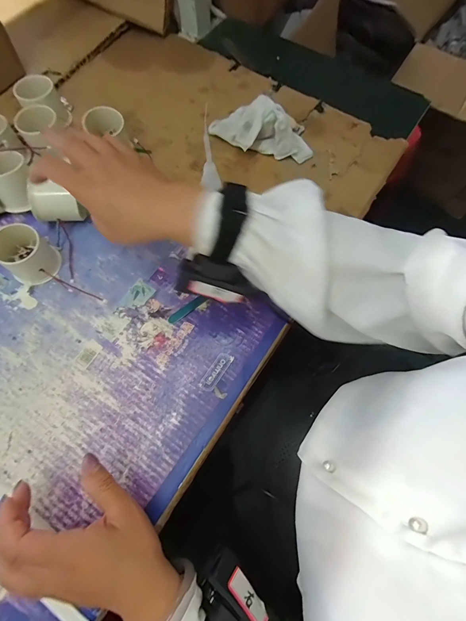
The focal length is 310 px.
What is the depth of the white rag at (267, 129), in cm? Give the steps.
Edge pixels: (214, 120), (303, 163)
Physical size ≈ 13.9 cm
Apparent size = √((303 - 214)² + (163 - 120)²) = 99 px
Depth = focal length × physical size / apparent size = 310 × 13.9 / 99 = 43.5 cm
